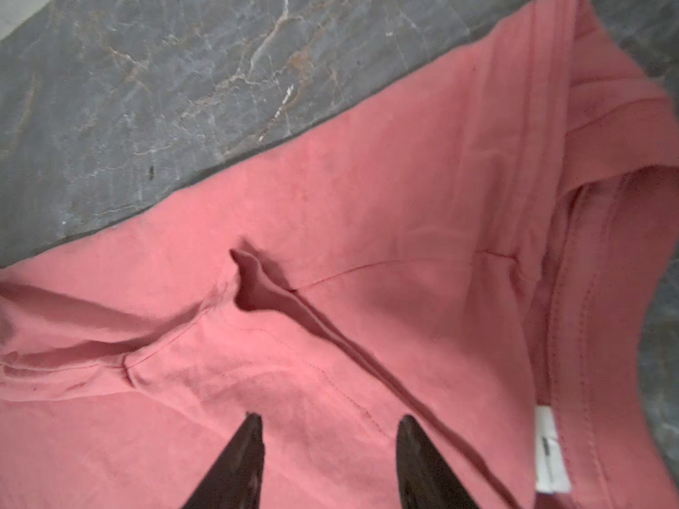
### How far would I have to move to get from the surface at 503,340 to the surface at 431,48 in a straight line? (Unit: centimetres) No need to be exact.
approx 12 centimetres

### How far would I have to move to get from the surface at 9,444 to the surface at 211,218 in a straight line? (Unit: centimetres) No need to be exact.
approx 32 centimetres

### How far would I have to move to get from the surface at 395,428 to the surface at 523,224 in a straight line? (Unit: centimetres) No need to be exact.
approx 9 centimetres

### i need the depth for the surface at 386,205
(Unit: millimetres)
Somewhere near 130 millimetres.

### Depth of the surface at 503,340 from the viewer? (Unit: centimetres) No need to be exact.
Roughly 11 centimetres from the viewpoint.

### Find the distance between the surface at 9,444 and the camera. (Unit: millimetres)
The camera is 276 millimetres from the surface at 9,444.

